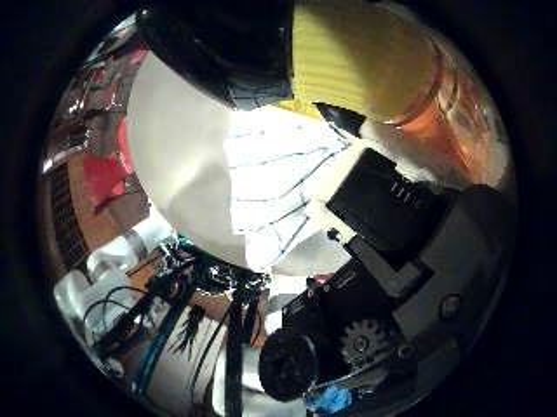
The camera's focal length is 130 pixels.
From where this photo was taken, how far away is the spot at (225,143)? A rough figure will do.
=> Maybe 21 centimeters.
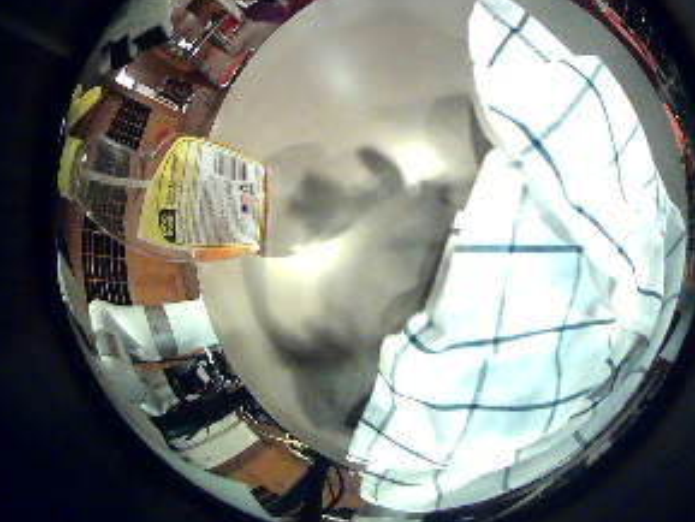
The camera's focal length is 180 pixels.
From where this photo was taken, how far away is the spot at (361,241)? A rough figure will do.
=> Maybe 12 centimeters.
